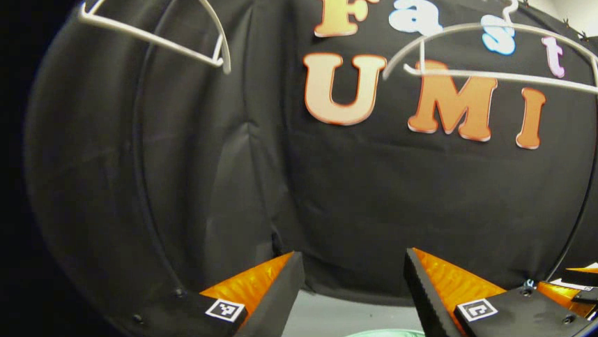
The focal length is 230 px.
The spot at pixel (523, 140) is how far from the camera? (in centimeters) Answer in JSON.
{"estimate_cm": 53.0}
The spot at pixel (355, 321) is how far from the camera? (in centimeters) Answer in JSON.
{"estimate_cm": 85.9}
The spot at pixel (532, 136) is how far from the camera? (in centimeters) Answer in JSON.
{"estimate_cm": 50.1}
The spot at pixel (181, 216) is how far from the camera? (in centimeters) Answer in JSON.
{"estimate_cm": 64.0}
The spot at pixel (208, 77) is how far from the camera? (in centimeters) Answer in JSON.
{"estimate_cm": 66.6}
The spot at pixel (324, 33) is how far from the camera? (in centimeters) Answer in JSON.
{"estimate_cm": 73.3}
